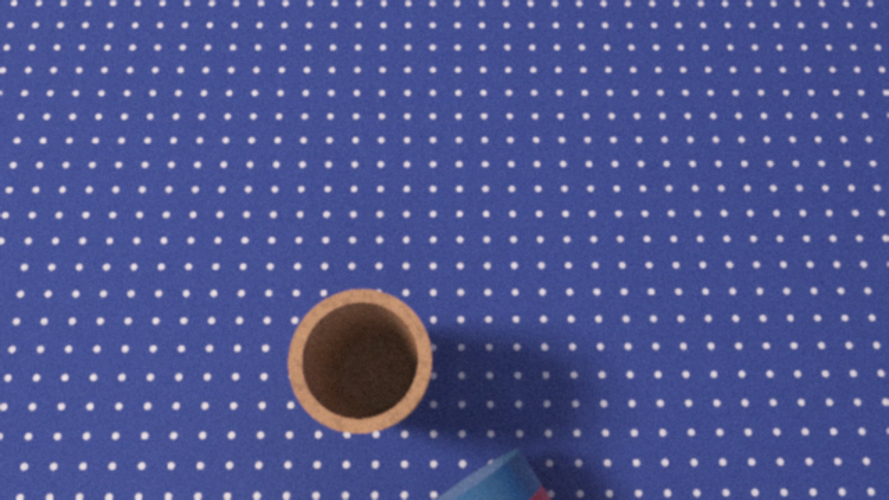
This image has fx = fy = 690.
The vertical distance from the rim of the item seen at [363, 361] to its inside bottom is 6 cm.
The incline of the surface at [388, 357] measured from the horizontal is 0°.
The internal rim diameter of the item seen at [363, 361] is 4 cm.
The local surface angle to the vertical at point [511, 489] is 58°.
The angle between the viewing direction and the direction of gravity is 14°.
